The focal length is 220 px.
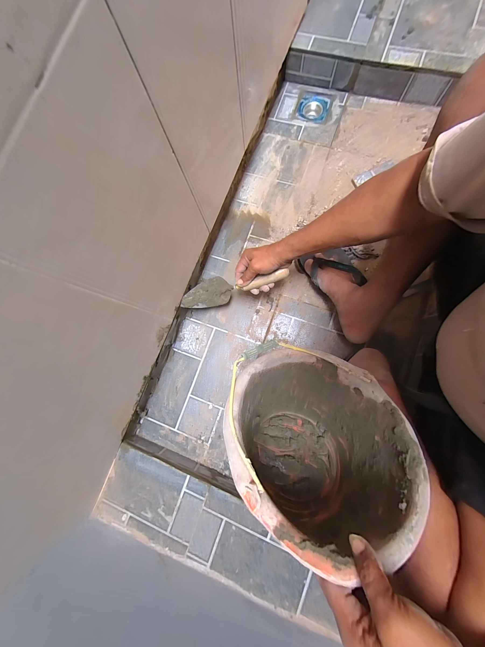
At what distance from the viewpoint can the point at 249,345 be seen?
23.98 inches

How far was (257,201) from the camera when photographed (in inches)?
26.55

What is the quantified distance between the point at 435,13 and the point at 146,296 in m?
1.17

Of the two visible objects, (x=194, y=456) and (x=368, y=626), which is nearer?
(x=368, y=626)

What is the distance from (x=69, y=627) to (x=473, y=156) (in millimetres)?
839

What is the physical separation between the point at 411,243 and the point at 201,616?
0.83 meters

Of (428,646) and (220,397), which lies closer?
(428,646)

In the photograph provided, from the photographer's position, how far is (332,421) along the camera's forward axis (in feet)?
1.54

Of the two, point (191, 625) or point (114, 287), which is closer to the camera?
point (114, 287)

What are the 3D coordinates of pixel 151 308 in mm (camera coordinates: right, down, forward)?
(-187, -31, 442)

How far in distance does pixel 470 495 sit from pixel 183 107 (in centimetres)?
132.1

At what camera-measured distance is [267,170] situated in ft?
2.24

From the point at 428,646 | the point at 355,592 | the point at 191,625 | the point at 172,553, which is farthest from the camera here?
the point at 172,553

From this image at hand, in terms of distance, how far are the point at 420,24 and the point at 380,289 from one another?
846 millimetres

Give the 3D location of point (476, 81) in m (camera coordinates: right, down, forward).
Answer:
(0.340, -0.352, 0.313)

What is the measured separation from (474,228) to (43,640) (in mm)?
827

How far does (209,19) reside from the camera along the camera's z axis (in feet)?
2.43

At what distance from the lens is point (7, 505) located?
446 millimetres

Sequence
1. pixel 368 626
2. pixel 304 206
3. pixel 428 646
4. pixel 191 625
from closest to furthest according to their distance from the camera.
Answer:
pixel 428 646 < pixel 368 626 < pixel 191 625 < pixel 304 206

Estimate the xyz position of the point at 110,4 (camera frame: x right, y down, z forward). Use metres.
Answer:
(-0.123, -0.295, 0.200)

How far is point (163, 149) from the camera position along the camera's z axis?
1.083 ft

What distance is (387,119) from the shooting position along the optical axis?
0.67m

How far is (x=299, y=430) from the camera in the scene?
50.3 centimetres
